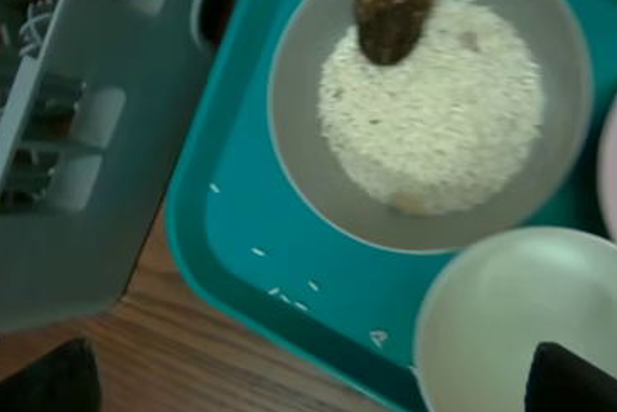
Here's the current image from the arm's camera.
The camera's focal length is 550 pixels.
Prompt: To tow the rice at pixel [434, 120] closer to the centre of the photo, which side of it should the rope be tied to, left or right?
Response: left

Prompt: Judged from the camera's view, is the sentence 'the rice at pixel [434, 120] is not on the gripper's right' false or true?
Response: false

